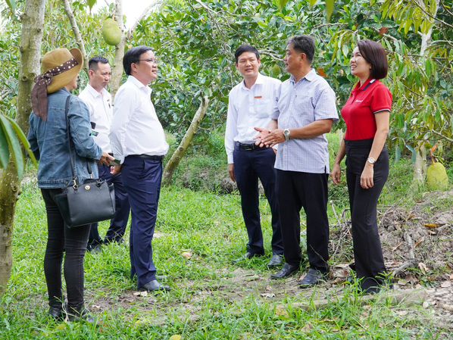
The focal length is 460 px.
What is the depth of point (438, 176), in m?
5.312
